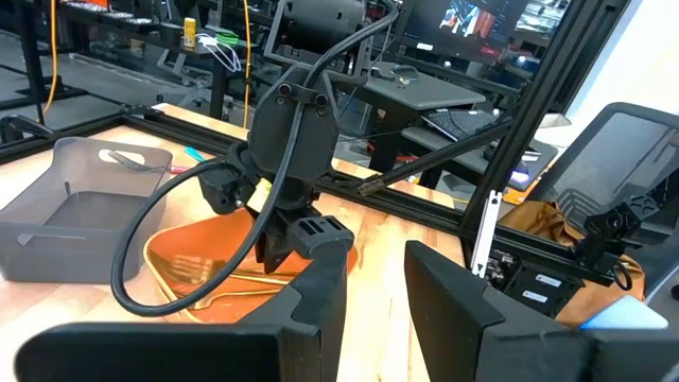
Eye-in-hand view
Would the orange bin near (208,239) remain out ahead of the end effector after it moves 10 centimetres forward?

yes

How far laterally do the gripper fingers have to travel to be aligned with the orange bin near (208,239)? No need to be exact. Write numbers in words.

left by seventeen centimetres

